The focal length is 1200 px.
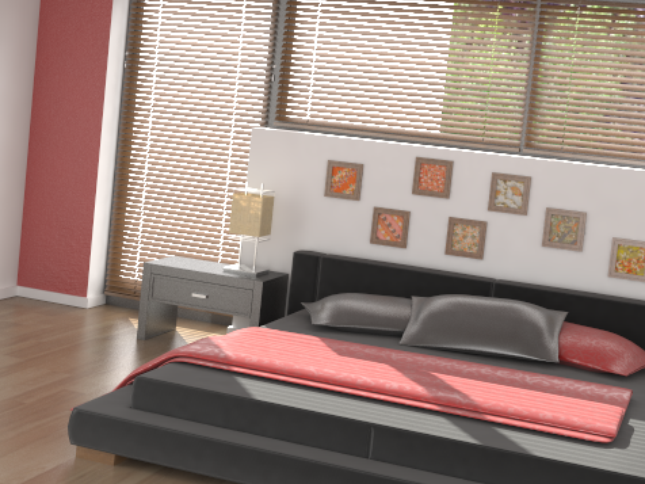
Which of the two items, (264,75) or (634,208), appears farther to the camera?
(264,75)

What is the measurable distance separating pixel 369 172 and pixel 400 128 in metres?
0.43

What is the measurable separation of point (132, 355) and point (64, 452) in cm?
167

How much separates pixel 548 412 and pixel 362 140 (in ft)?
8.04

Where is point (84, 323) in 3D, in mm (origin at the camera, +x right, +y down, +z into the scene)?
(-1353, 463, 6785)

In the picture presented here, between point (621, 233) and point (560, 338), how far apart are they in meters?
0.81

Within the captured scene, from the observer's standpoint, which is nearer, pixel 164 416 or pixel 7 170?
pixel 164 416

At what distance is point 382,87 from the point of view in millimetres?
6714

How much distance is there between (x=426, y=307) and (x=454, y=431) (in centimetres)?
157

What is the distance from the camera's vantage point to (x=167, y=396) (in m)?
4.43

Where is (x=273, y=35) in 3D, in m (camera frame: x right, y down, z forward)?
(-0.29, -1.20, 6.94)

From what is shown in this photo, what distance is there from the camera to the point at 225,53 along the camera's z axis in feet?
23.0

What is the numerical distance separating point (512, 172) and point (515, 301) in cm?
85

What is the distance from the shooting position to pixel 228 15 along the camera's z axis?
699 centimetres

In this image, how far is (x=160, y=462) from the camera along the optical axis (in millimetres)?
4292

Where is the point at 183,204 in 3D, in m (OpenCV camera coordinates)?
(-0.83, -0.23, 7.16)

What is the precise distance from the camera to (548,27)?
6.42m

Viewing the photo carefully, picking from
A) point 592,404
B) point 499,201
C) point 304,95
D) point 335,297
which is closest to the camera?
point 592,404

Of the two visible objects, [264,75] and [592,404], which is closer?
[592,404]

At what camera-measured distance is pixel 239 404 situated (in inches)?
171

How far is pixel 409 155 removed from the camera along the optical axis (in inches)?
253

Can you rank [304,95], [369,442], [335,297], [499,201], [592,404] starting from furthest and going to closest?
[304,95] → [499,201] → [335,297] → [592,404] → [369,442]

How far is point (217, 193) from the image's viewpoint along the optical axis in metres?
7.11
